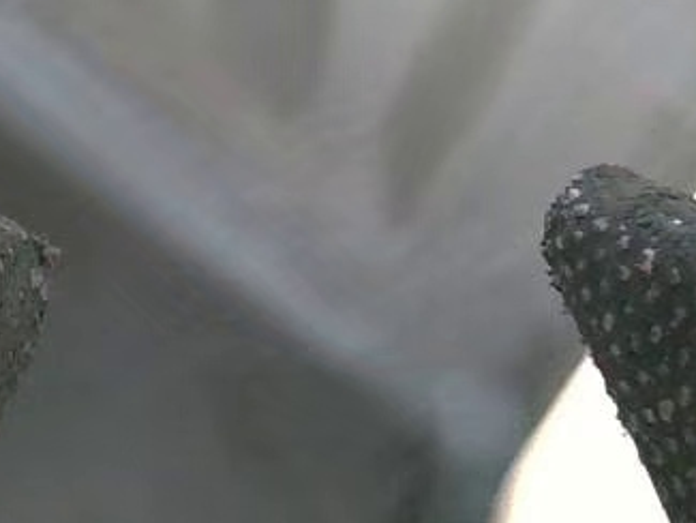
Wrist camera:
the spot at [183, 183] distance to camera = 18 centimetres
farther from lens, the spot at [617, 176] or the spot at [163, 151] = The spot at [163, 151]
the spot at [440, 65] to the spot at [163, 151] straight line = 8 centimetres
